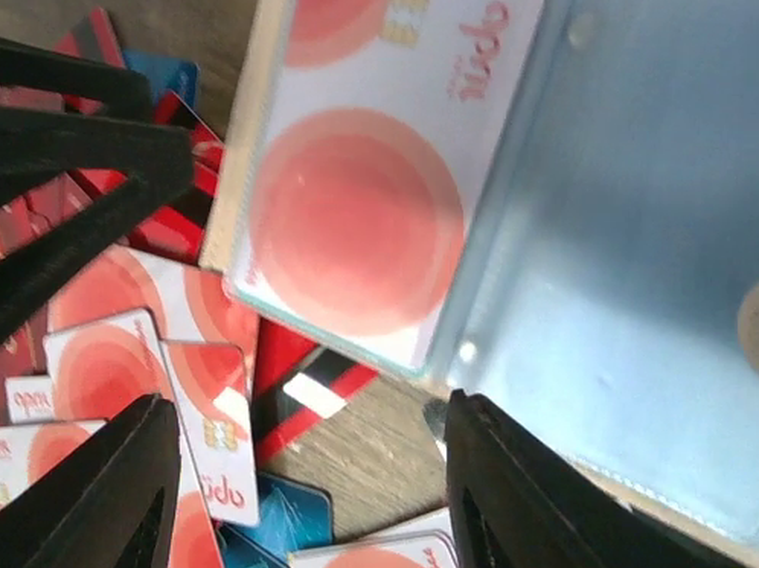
The distance between the lens and the white card seen at column 208, row 379 is 7 inches.
Based on the photo, the length of the white card seen at column 208, row 379 is estimated at 2 inches.
